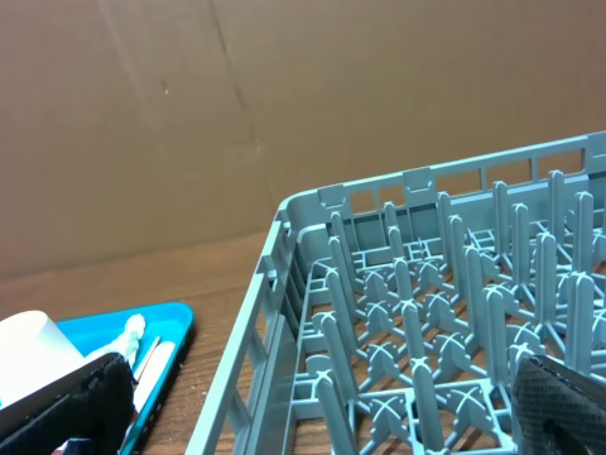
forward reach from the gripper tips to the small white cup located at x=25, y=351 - 8.0 in
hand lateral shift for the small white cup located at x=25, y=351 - left: 10.3 in
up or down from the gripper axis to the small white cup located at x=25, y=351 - down
